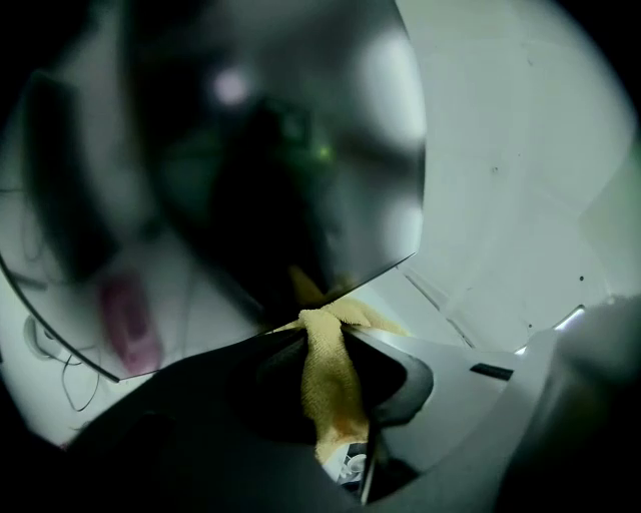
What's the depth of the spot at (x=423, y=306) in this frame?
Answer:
298.7 cm, roughly.
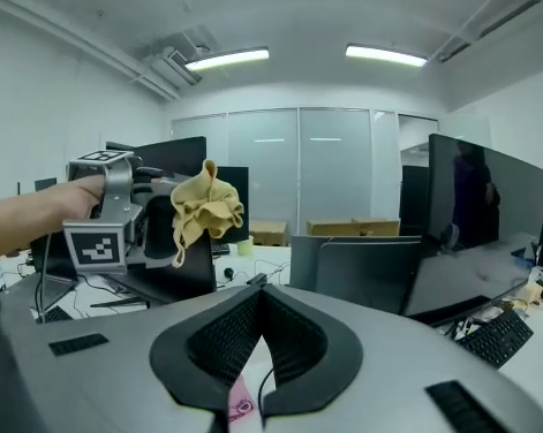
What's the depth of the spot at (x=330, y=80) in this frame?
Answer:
227.0 cm, roughly.
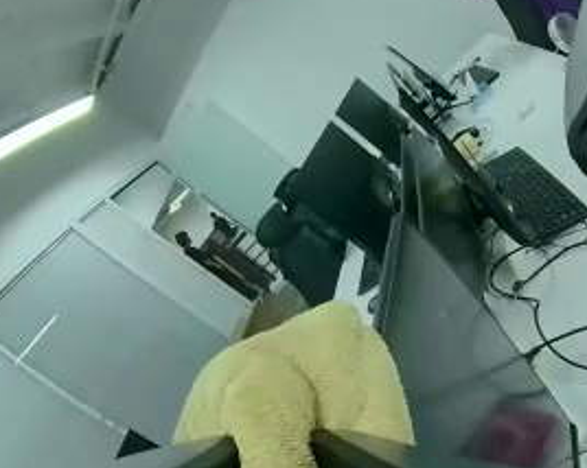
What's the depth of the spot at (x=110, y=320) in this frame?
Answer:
232.6 cm, roughly.
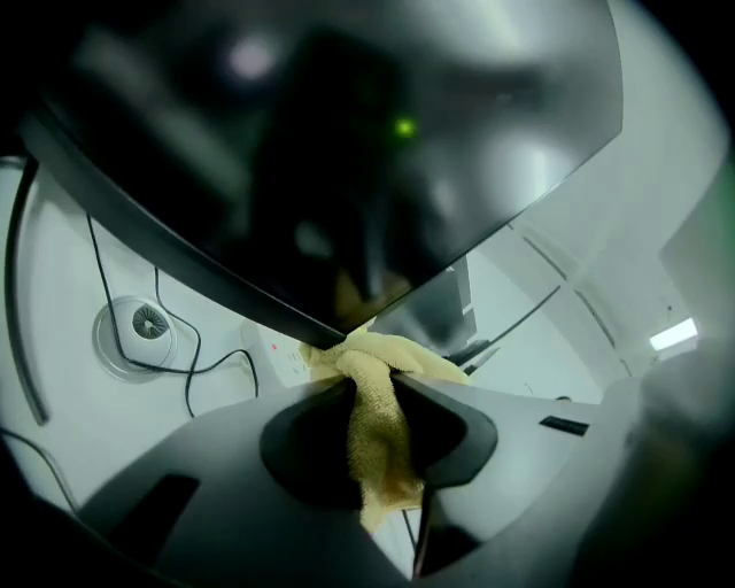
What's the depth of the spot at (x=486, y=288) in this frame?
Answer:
286.4 cm, roughly.
